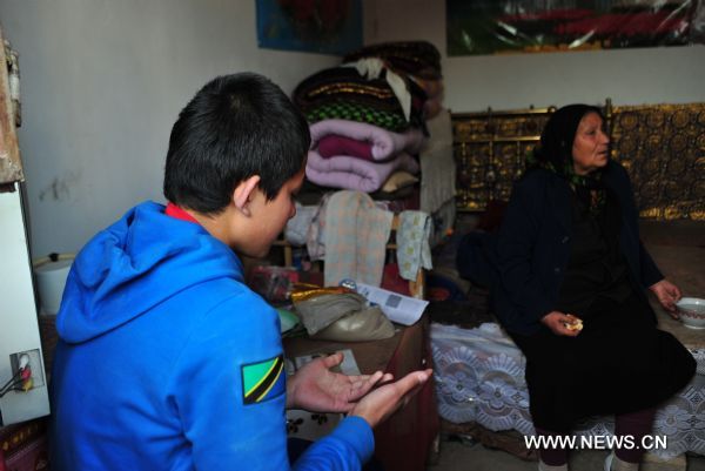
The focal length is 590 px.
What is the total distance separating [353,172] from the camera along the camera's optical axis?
8.65 ft

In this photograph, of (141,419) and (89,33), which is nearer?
(141,419)

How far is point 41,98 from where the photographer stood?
1481 millimetres

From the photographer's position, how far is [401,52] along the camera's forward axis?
3.66 meters

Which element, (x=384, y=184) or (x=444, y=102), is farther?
(x=444, y=102)

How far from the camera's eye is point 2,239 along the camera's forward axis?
849 mm

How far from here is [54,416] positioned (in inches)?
36.6

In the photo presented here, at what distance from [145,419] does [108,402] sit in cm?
6

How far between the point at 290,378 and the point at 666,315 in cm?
190

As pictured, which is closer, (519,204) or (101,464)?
(101,464)

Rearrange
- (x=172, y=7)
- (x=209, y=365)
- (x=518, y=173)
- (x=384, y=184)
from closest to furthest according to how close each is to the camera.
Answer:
(x=209, y=365) → (x=172, y=7) → (x=384, y=184) → (x=518, y=173)

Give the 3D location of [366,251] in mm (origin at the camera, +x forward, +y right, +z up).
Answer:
(2381, 55, -67)

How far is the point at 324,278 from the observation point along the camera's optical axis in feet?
7.81

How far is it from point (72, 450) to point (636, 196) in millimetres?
3897

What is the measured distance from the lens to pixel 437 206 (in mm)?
3375

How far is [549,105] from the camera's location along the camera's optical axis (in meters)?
4.11

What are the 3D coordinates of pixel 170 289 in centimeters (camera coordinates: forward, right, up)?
(78, -24, -7)

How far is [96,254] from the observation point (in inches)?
34.6

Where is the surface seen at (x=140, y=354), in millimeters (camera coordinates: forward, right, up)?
(775, -281, -157)

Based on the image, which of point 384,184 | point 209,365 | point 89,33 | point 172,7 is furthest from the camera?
point 384,184

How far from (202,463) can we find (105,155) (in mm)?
1224

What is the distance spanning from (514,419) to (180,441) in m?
1.69

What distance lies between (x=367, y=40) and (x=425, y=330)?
272cm
